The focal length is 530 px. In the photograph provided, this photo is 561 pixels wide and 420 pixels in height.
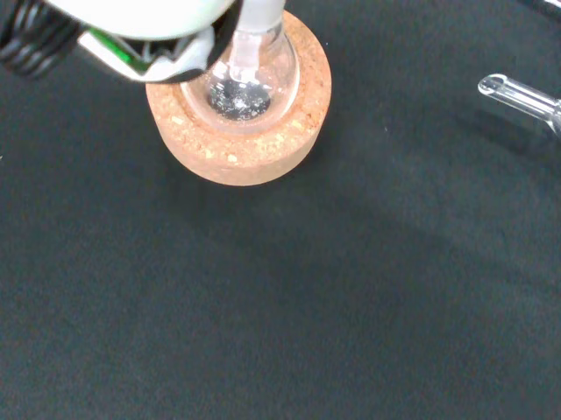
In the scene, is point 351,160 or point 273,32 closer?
point 273,32

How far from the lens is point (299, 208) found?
0.809 feet

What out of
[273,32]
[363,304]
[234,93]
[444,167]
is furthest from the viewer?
[444,167]

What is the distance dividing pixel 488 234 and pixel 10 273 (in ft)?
0.698

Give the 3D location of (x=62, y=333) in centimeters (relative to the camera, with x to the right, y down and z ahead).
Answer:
(-9.1, 5.1, 22.3)

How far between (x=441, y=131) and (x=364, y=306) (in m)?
0.095

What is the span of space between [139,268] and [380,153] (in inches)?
4.86

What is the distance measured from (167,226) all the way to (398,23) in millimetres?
155

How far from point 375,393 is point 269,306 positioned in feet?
0.191

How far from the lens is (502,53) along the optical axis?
0.277m

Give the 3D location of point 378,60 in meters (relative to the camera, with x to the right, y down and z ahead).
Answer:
(0.048, -0.075, 0.269)

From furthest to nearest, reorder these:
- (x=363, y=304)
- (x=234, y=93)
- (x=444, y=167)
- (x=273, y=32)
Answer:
(x=444, y=167) → (x=363, y=304) → (x=234, y=93) → (x=273, y=32)

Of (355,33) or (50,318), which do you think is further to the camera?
(355,33)

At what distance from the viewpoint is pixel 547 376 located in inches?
9.42

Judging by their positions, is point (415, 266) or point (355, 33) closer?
point (415, 266)

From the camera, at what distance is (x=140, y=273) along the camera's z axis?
232mm

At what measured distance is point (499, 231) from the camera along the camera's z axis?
25.4cm

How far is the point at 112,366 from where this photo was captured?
0.729 ft

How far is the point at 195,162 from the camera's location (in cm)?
23.0

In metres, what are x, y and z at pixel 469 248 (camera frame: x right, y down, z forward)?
(0.086, 0.018, 0.250)

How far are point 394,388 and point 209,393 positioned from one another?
78 mm

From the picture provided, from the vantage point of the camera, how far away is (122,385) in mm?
221

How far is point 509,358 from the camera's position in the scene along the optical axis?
24.0 centimetres
